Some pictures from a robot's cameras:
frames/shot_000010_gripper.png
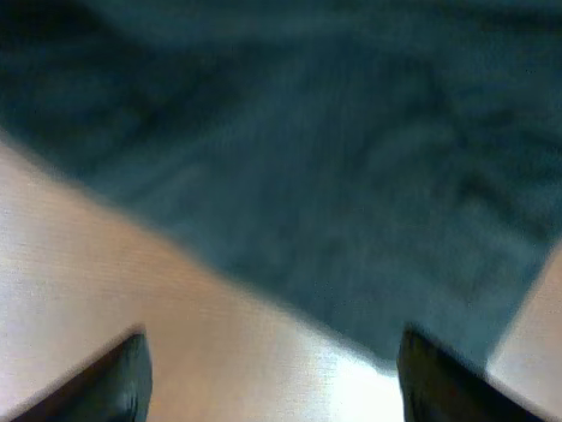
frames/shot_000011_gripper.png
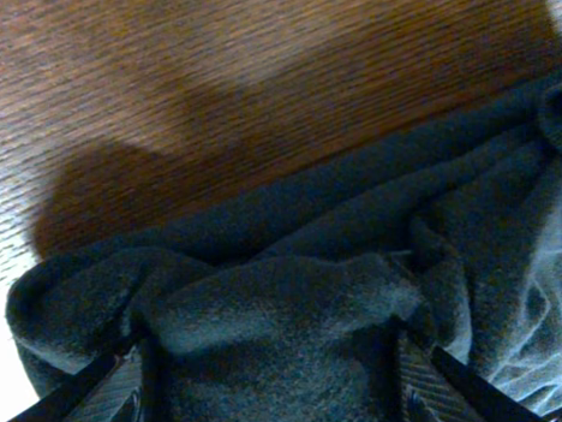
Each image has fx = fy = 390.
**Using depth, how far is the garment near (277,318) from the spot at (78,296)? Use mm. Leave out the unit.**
46

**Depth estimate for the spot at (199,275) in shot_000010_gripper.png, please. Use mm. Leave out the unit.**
169

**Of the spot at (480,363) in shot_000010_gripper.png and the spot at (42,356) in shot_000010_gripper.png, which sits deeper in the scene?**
spot at (480,363) in shot_000010_gripper.png

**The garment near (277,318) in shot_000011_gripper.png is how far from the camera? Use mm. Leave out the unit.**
82

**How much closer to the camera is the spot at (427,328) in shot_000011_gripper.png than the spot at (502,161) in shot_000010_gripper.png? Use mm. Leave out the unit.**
81

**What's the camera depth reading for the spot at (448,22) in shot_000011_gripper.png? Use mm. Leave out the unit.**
110

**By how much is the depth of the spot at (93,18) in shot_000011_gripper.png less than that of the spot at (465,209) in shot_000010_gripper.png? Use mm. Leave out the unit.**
93

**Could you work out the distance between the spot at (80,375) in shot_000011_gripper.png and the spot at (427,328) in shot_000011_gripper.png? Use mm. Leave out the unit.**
71

